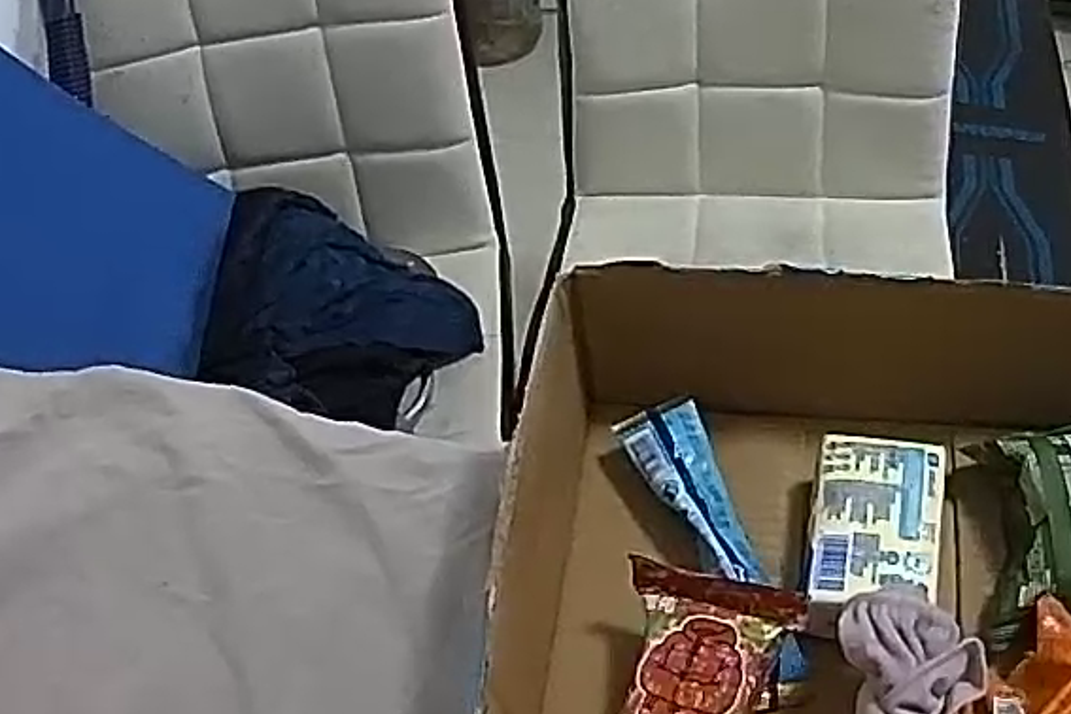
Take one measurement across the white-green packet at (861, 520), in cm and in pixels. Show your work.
Actual size ~ 6.3 cm
Edge pixels: (808, 515), (942, 528)
Size in pixels = sqrt((942 - 808)**2 + (528 - 515)**2) = 135 px
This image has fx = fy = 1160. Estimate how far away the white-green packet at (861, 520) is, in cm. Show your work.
Depth = focal length * actual size / size in pixels = 1160 * 6.3 / 135 = 54.1 cm
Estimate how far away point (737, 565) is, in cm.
54.0
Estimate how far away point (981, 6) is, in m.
1.768
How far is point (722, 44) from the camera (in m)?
1.071
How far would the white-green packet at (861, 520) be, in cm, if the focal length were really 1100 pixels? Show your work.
Depth = focal length * actual size / size in pixels = 1100 * 6.3 / 135 = 51.3 cm
